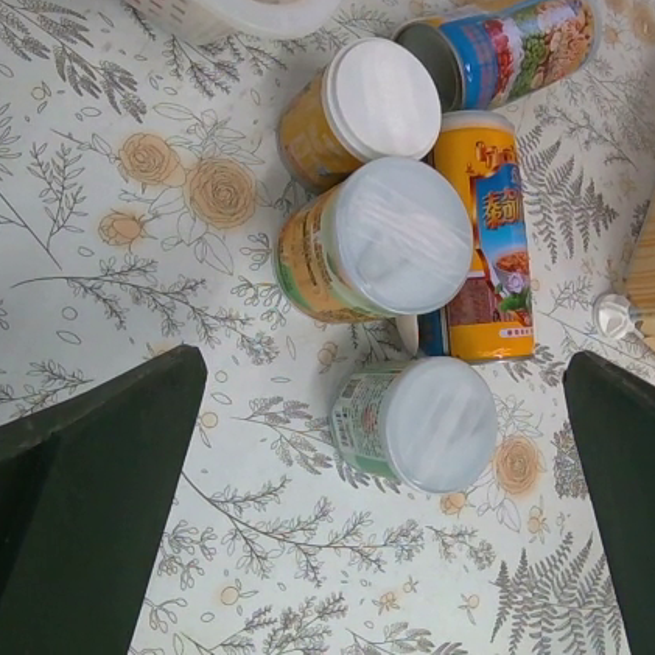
Which word, left or right, makes 'the orange-yellow can located at (487, 324) is not to the ___ of the gripper' true from the camera's view?
[a] left
[b] right
a
Moving the orange-yellow can located at (487, 324) away from the photo's centre by pushing: which side is the pusher on, left or right?
[a] left
[b] right
a
